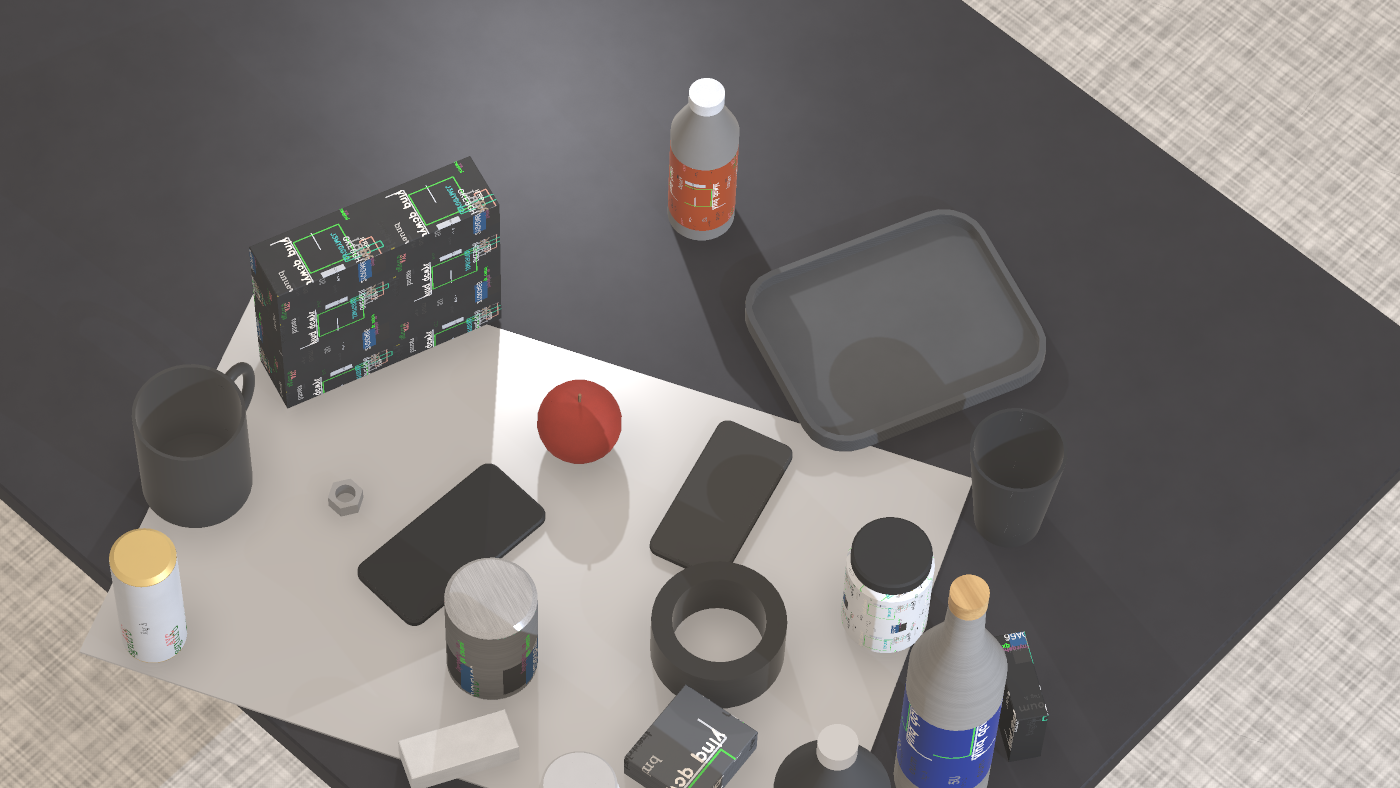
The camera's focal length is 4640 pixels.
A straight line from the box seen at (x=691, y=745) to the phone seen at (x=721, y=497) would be 24 cm long.
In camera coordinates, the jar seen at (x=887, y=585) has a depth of 369 cm.
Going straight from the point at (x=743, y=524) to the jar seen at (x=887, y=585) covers 19 cm.
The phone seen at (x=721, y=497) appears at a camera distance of 384 cm.
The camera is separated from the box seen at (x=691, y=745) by 370 cm.
